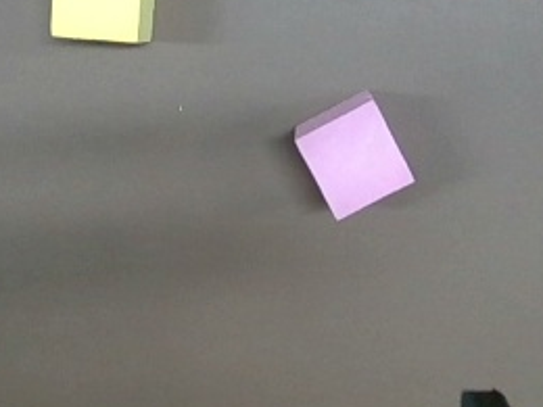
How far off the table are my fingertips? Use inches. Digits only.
17.1
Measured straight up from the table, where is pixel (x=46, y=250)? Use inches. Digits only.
0.0
